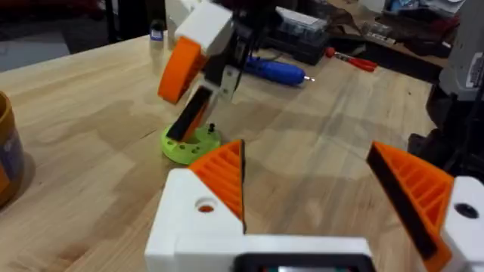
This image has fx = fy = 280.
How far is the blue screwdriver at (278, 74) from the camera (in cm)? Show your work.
Real span ≈ 4.5 cm
Opposite edges: (277, 82), (281, 62)
Span in pixels = √((281 − 277)² + (82 − 62)²) = 20 px
Distance from the camera = focal length × real span / span in pixels = 280 × 4.5 / 20 = 63.0 cm
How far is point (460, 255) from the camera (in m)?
0.124
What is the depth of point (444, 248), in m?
0.129
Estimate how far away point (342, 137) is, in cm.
52.4
